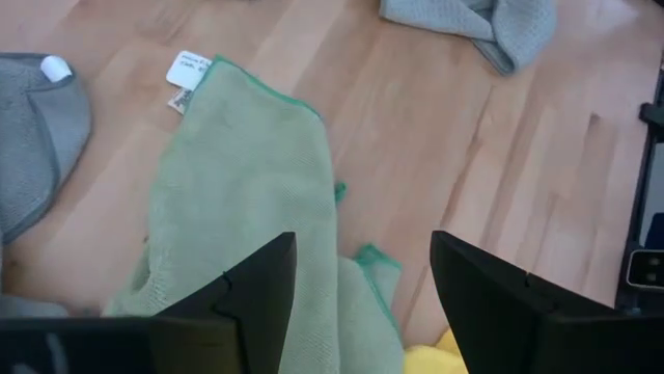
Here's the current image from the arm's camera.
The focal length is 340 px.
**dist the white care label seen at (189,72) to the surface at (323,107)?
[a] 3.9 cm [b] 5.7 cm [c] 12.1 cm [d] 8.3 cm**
c

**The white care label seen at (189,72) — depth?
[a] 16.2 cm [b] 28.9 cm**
b

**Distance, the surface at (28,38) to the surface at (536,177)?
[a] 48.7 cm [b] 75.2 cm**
a

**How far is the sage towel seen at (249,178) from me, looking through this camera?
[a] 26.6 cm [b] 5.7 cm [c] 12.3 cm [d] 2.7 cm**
a

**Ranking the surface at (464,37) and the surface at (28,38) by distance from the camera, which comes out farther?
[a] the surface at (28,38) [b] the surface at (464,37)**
b

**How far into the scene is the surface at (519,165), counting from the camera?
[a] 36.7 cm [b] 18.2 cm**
a

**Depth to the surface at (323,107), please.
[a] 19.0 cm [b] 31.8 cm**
b

